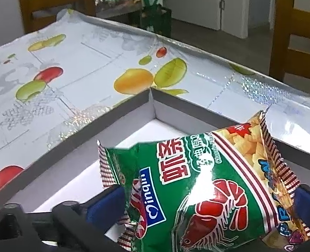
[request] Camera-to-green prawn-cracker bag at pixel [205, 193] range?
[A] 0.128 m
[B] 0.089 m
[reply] A
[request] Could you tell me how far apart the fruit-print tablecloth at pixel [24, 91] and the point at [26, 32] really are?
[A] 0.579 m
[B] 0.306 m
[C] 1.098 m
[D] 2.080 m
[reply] C
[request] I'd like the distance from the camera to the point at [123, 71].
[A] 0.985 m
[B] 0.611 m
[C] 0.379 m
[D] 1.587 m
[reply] C
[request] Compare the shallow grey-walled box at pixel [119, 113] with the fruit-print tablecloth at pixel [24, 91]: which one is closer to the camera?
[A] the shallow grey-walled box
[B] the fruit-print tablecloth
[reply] A
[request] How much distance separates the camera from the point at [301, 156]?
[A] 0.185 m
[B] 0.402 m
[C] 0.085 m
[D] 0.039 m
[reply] A
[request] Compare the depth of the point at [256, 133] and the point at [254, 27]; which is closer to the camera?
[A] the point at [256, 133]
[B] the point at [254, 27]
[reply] A
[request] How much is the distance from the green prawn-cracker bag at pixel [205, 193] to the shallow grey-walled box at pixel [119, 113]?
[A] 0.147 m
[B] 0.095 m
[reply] A
